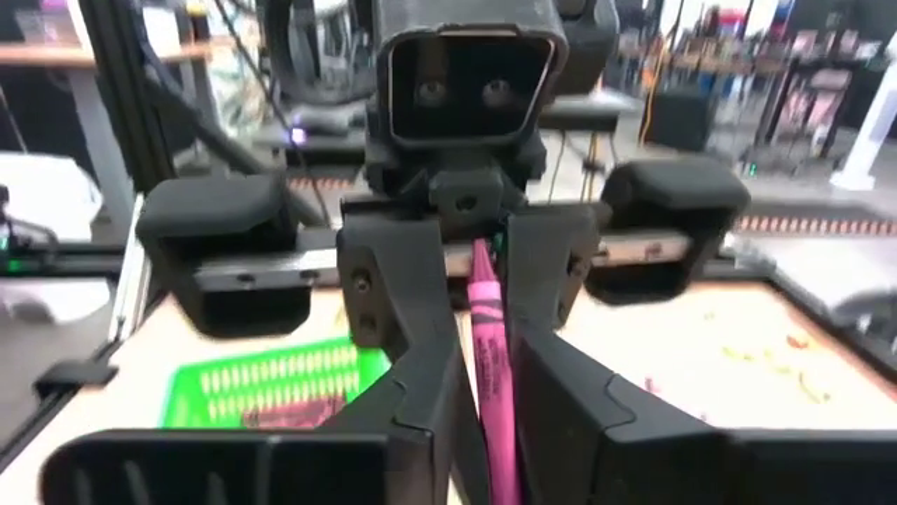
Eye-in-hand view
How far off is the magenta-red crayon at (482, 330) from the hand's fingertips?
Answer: 0.1 inches
